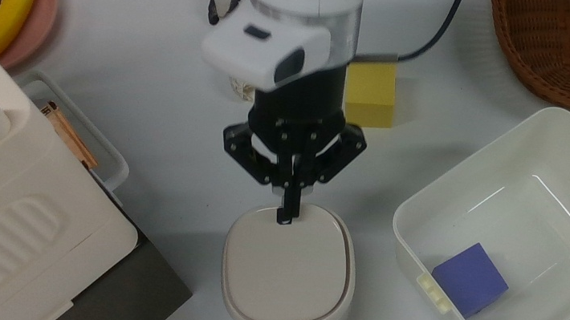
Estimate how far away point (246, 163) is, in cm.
62.6
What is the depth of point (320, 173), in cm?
64.9
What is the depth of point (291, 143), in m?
0.62
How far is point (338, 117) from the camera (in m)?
0.62
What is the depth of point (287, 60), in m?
0.51
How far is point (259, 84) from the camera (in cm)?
50.3
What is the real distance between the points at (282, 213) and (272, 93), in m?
0.15
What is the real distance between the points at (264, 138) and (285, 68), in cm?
11.8
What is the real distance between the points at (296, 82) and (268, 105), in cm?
3.7
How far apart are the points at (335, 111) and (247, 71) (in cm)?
11.2
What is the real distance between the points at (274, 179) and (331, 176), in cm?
5.2
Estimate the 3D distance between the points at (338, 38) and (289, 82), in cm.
5.4
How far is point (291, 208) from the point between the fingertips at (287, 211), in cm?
1.2
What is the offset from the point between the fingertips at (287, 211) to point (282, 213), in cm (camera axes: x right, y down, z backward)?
-0.3, 0.1, 1.4
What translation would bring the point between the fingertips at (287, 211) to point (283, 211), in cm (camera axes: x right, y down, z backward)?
-0.2, -0.1, 1.6
